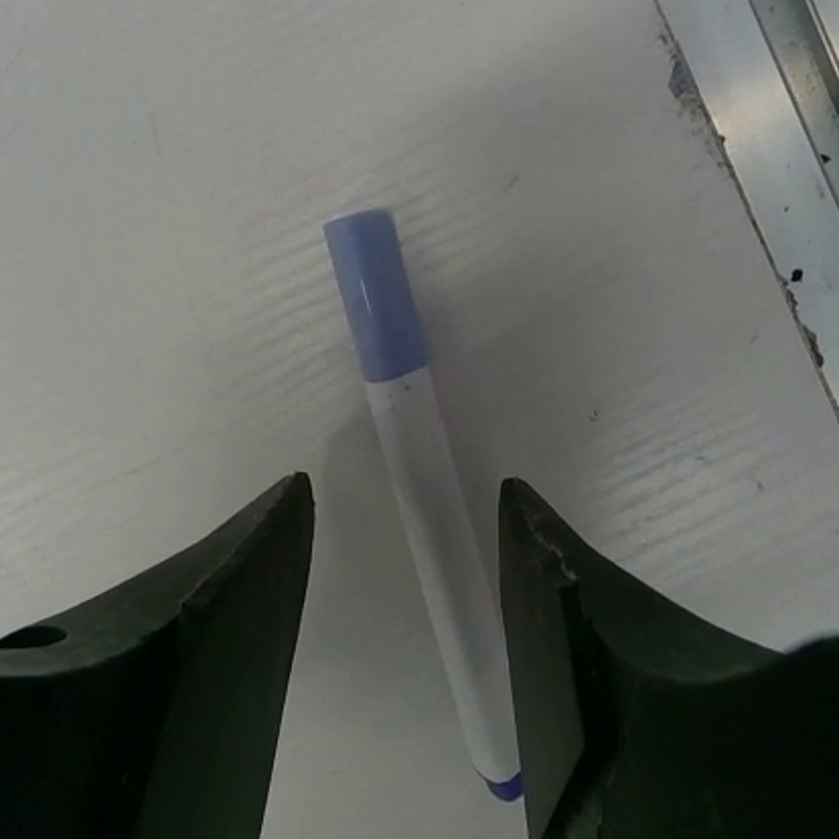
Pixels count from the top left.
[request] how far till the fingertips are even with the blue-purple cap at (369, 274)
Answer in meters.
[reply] 0.032m.
